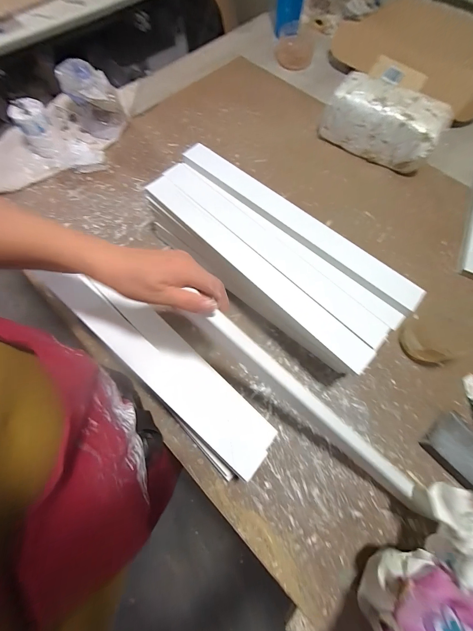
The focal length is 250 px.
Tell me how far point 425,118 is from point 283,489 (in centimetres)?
73.6

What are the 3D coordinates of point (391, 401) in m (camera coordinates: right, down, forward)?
(0.256, 0.141, 0.413)

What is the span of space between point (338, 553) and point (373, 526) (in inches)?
2.43

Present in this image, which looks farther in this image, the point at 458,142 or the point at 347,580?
the point at 458,142

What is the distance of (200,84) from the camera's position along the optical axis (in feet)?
2.358

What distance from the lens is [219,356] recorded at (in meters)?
0.429

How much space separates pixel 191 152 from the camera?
0.437 metres

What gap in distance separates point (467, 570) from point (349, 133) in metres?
0.729

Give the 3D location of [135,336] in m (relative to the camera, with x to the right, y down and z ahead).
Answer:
(-0.146, 0.031, 0.361)

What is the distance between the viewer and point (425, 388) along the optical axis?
0.421 metres

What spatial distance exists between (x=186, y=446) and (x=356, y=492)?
10.14 inches

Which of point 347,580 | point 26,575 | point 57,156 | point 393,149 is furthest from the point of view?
point 57,156

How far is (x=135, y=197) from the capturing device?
567 millimetres

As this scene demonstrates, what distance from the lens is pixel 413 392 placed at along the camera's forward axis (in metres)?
0.418

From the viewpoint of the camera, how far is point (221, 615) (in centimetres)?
112.9

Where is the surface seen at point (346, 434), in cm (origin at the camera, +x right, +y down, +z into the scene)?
(12.9, 13.9, 29.5)

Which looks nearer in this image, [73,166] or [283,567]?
[283,567]

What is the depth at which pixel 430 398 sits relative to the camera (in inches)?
16.33

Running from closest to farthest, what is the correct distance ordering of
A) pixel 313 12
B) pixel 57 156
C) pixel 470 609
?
1. pixel 470 609
2. pixel 57 156
3. pixel 313 12

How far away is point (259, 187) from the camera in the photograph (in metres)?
0.403

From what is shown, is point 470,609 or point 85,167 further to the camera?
point 85,167

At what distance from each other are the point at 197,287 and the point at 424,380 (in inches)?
16.46

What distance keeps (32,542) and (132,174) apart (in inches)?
26.03
